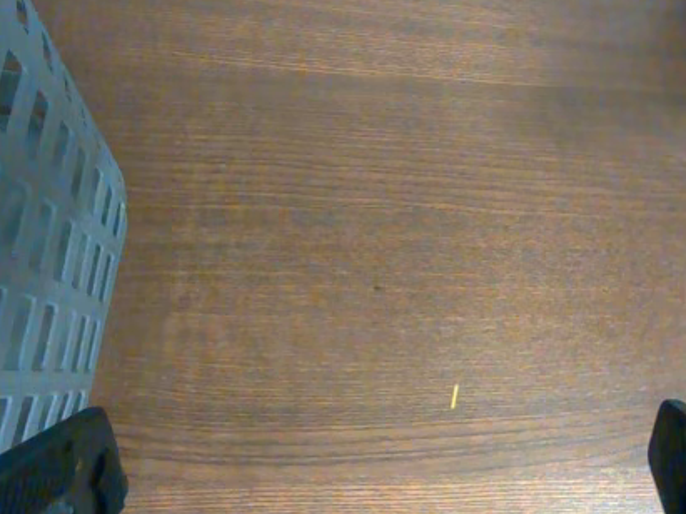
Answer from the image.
Q: I want to know how far the spot at <484, 486> is from the camera. Report lengths in inches. Round it.
A: 13
Q: Estimate the distance between the camera and the spot at <481, 217>. Report lengths in inches. Round it.
A: 15
Q: distance from camera to the spot at <404, 226> (inches)? Round it.
A: 15
